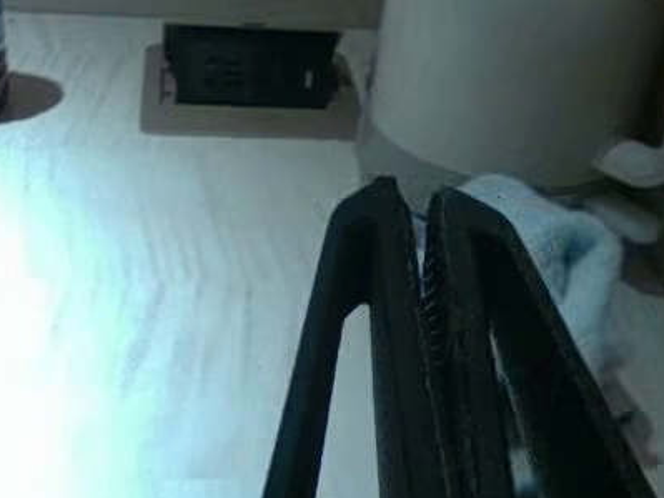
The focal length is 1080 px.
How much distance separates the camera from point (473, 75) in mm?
505

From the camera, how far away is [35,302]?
494mm

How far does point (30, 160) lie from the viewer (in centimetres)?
59.5

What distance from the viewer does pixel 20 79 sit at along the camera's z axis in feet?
2.223

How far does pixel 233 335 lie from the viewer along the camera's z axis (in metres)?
0.487

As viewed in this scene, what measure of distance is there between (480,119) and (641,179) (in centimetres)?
8.0

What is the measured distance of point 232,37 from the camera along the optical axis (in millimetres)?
682

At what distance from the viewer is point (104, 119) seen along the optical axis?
64.3cm

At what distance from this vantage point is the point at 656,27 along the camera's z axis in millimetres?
498

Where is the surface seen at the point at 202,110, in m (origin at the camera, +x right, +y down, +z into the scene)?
(-0.080, -0.085, 0.662)

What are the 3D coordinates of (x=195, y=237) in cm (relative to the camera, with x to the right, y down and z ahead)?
(-7.0, -0.6, 55.1)

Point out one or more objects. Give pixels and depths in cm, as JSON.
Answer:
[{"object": "crumpled cloth", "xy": [579, 272], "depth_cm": 41.0}, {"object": "white kettle", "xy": [536, 15], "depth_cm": 48.4}]
